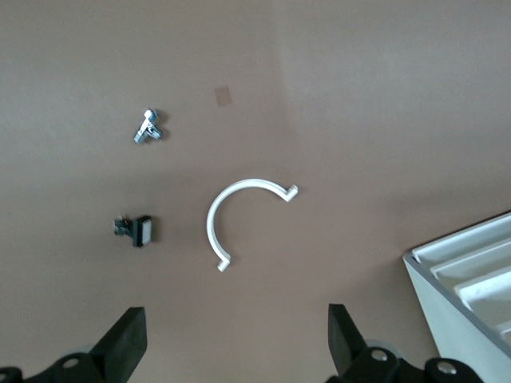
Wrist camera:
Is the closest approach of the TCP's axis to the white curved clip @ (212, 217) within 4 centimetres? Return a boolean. False
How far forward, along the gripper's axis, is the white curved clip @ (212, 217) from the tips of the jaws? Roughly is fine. 37 centimetres
